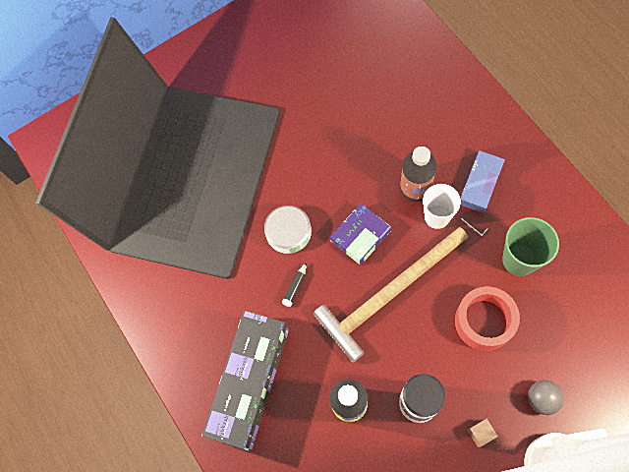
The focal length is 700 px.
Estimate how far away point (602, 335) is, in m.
1.217
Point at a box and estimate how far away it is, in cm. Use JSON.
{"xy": [246, 381], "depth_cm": 116.3}
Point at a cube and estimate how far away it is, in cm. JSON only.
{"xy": [483, 433], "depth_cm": 114.7}
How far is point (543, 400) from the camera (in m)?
1.136
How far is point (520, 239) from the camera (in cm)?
125.7
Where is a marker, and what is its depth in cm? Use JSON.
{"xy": [294, 286], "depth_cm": 126.4}
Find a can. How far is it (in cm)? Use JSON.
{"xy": [287, 229], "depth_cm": 128.3}
